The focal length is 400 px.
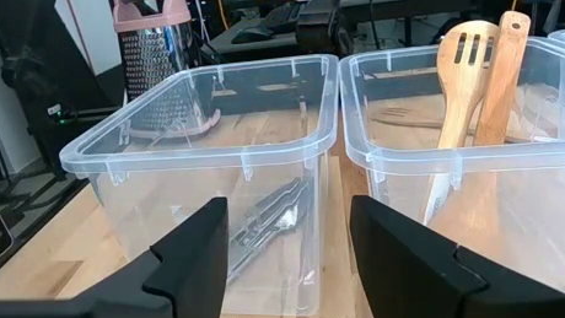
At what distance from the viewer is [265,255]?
0.258 meters

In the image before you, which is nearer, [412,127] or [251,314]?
[251,314]

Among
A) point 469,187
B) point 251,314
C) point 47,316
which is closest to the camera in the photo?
point 47,316

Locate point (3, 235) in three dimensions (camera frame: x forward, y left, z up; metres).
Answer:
(0.412, 0.304, -0.083)

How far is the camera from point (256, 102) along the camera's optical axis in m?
0.447

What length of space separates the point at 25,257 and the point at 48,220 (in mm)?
74

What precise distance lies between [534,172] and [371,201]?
0.459 ft

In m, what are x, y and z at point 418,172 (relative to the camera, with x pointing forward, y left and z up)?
(0.199, -0.066, -0.006)

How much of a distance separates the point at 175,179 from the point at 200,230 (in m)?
0.143

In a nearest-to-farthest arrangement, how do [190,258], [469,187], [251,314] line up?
1. [190,258]
2. [469,187]
3. [251,314]

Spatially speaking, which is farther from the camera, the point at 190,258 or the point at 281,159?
the point at 281,159

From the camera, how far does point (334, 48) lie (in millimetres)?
694

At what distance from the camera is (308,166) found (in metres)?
0.213

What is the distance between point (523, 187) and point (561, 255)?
6.2 centimetres

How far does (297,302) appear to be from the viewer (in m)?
0.287

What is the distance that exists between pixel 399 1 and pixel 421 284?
1209 mm

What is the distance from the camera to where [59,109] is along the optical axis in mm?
879

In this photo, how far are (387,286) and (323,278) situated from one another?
26.2cm

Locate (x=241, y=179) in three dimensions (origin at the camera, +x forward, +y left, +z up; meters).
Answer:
(0.216, 0.023, -0.011)

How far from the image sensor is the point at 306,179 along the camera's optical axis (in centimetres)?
21.7

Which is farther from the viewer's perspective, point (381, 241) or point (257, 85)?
point (257, 85)

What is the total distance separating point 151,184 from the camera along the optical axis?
0.221 metres

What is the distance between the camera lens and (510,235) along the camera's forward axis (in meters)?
0.226
